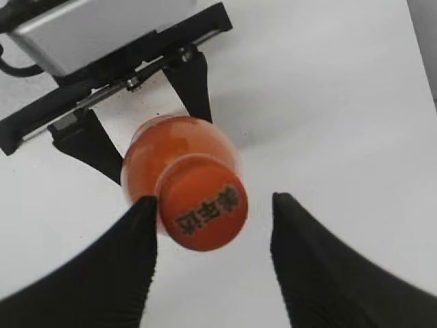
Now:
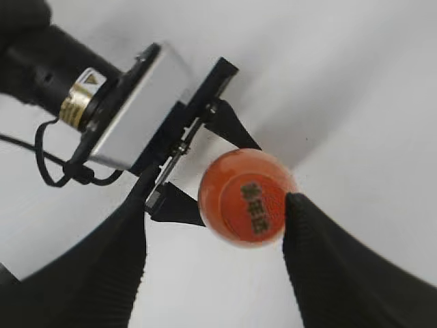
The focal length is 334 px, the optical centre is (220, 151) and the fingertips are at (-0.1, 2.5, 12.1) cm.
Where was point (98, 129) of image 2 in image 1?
[40, 3]
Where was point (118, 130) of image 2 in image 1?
[66, 20]
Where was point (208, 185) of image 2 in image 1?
[148, 145]
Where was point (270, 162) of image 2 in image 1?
[229, 150]
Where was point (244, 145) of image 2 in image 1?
[197, 113]
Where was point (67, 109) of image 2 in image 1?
out of view
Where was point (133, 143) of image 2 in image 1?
[80, 46]
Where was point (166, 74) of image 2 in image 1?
out of view
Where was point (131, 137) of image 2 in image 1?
[82, 38]
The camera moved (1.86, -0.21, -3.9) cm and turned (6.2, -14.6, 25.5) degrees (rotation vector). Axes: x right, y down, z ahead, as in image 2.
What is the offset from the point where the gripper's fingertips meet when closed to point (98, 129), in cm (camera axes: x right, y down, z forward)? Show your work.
Same point in image 1: (40, 3)
Lens distortion: small
Without the rotation = (40, 3) rotated by (-6.2, 14.6, -25.5) degrees = (108, 118)
Disparity in y = 118 − 129 = -11 px
Pixels from centre = 118 − 151 = -33 px
Depth = (focal length × move down − pixels from centre × move ahead) ÷ disparity = (334 × (-0.21) − (-33) × (-3.9)) ÷ (-11) = (-70.14 − 128.7) ÷ (-11) = -198.84 ÷ (-11) = 18.1 cm
Right of the camera = (x − centre x) × depth ÷ focal length = (98 − 220) × 18.1 ÷ 334 = -6.6 cm
Down from the camera = (y − centre y) × depth ÷ focal length = (129 − 151) × 18.1 ÷ 334 = -1.2 cm
Offset = (right, down, depth) − fingertips = (-6.6, -1.2, 18.1) − (-0.1, 2.5, 12.1) = (-6.5, -3.7, 6.0) cm
Is that point where the fingertips would close? no
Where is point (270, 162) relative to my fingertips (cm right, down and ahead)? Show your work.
Same point in image 1: (229, 150)
Lens distortion: small
Without the rotation = (229, 150) rotated by (-6.2, 14.6, -25.5) degrees = (321, 163)
Disparity in x = 321 − 270 = 51 px
Pixels from centre = 321 − 220 = 101 px
Depth = (focal length × move right − pixels from centre × move ahead) ÷ disparity = (334 × 1.86 − 101 × (-3.9)) ÷ 51 = (621.24 − (-393.9)) ÷ 51 = 1015.14 ÷ 51 = 19.9 cm
Right of the camera = (x − centre x) × depth ÷ focal length = (270 − 220) × 19.9 ÷ 334 = 3.0 cm
Down from the camera = (y − centre y) × depth ÷ focal length = (162 − 151) × 19.9 ÷ 334 = 0.7 cm
Offset = (right, down, depth) − fingertips = (3.0, 0.7, 19.9) − (-0.1, 2.5, 12.1) = (3.1, -1.8, 7.8) cm
Is that point where the fingertips would close? no
